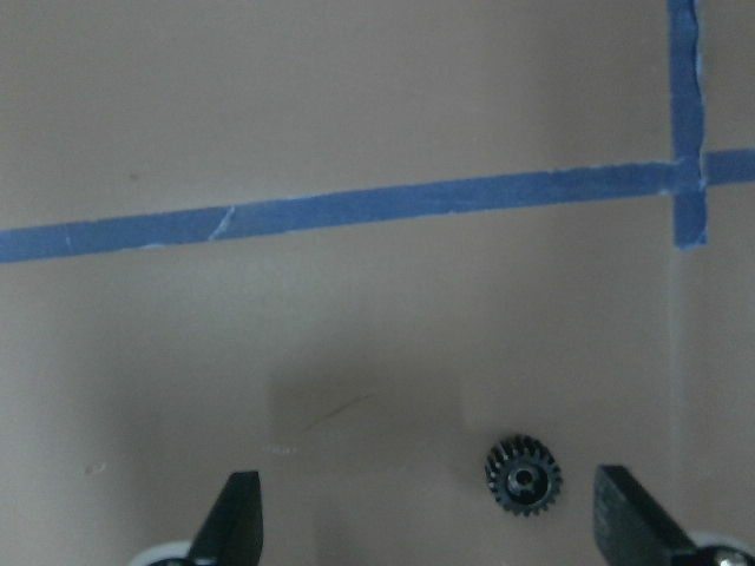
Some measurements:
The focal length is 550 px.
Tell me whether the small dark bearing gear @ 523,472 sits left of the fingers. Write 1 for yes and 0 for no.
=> 0
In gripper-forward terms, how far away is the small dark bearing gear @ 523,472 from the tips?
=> 0.4in
